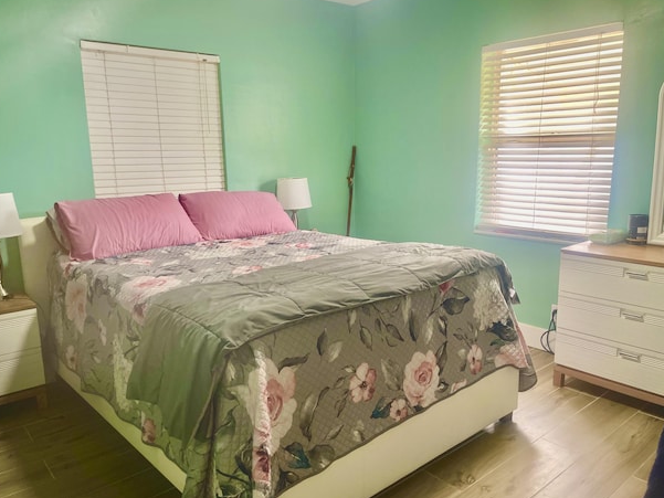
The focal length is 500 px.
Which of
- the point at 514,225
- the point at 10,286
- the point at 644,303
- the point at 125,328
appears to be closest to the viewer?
the point at 125,328

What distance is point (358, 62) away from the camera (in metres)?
4.17

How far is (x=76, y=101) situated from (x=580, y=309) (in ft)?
9.80

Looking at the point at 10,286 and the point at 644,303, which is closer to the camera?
the point at 644,303

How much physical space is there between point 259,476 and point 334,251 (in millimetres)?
1388

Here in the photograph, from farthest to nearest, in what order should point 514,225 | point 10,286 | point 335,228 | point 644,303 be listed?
point 335,228, point 514,225, point 10,286, point 644,303

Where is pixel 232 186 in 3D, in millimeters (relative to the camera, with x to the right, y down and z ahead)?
(-711, -450, 3606)

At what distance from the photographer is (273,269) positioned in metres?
2.03

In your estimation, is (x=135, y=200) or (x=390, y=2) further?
(x=390, y=2)

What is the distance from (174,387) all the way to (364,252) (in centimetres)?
111

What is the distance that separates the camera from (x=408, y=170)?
12.8 ft

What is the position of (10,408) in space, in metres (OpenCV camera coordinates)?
(-1.65, 0.82, 2.60)

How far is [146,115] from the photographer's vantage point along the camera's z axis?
3.18 meters

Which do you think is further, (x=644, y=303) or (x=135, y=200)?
(x=135, y=200)

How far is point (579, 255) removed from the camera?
2.52 metres

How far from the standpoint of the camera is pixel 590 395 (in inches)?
102

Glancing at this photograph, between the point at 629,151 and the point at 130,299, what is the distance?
2.59 m

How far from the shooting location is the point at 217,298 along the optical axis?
5.36 ft

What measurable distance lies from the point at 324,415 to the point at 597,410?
1593 millimetres

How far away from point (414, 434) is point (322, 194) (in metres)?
2.59

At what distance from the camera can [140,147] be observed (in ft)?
10.4

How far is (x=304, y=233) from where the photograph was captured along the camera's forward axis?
3246 mm

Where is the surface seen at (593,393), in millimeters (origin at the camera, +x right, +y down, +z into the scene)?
(1365, 754, 2610)
